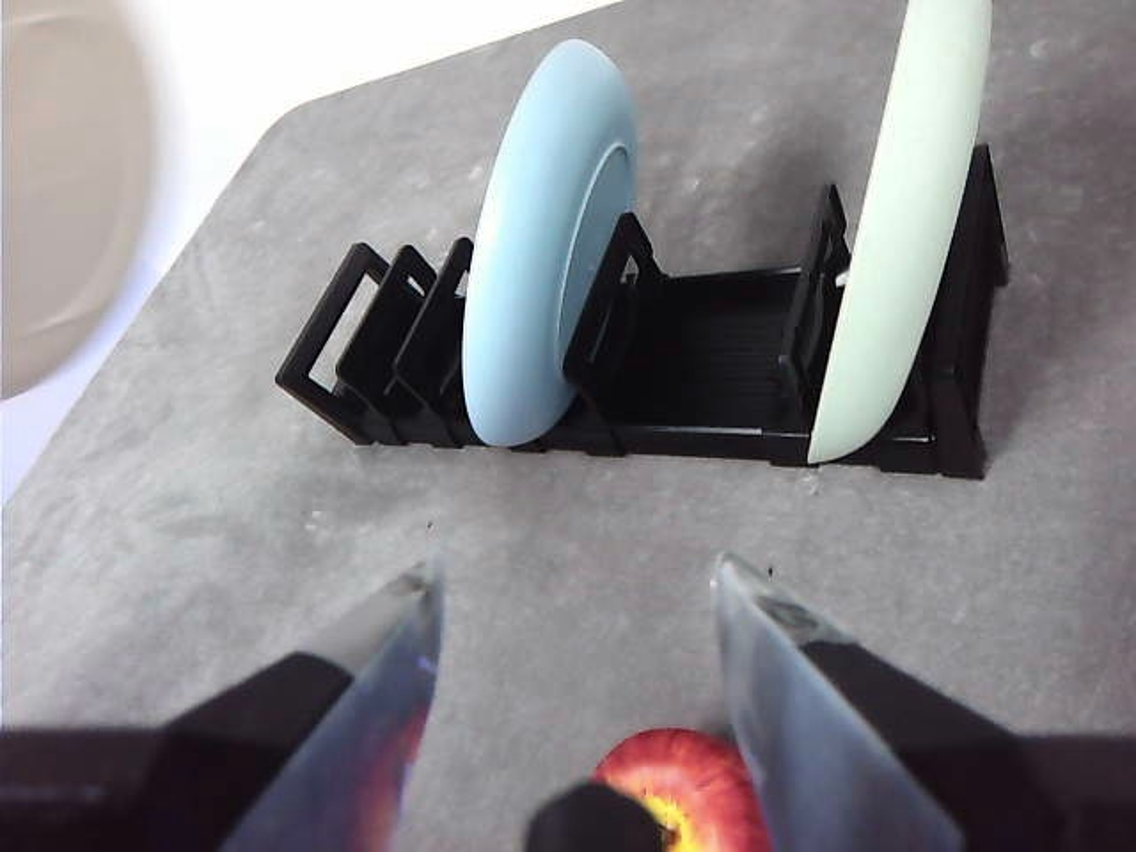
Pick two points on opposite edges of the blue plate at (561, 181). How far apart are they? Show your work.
Actual span ≈ 17.8 cm
Opposite edges: (484, 439), (604, 56)
Apparent span = sqrt((604 - 484)^2 + (439 - 56)^2) = 401 px
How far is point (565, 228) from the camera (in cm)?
32.6
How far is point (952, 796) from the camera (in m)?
0.067
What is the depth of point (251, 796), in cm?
6.8
